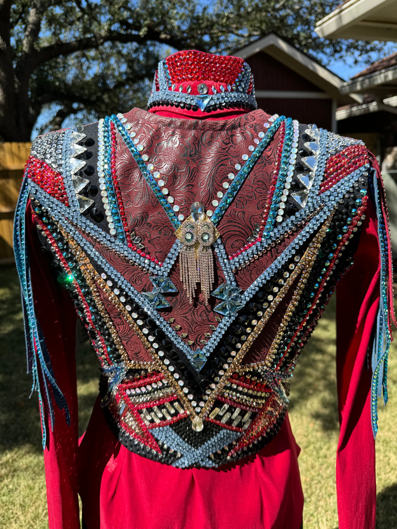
1. From the beaded fringe on sleeve seen at (33, 323), how far is the rhinestone tassel pendant seen at (197, 252)? No need to be exact. Answer in a sentence.
I'd say 0.22 m.
2. What's the range from the camera to the beaded fringe on sleeve seen at (33, 323)? No need to be exact. Answer in a sentence.
That's 0.71 m.
3. Depth of the rhinestone tassel pendant seen at (197, 252) from the viewer? No need to be exact. Tell me briefly.
0.69 m, roughly.
4. How far into the scene is the spot at pixel (238, 125), counting from the camera? No need to be exact. Tell me briefly.
Estimated at 0.71 m.
5. What's the straight distance from the spot at pixel (238, 125) over to the spot at pixel (310, 254)? No need to be exact. Tell me briefly.
Somewhere around 0.18 m.
6. The spot at pixel (136, 271) is how far from the spot at pixel (186, 92)? No need to be exact. Tell me briefly.
Straight line: 0.24 m.
7. At what distance from the camera does the spot at pixel (186, 92) appear? No need to be exact. Tell me briefly.
Roughly 0.73 m from the viewpoint.
8. Checking: how far is the spot at pixel (310, 254) from my camera right now? No need to be exact. Tell me briefly.
Roughly 0.70 m from the viewpoint.
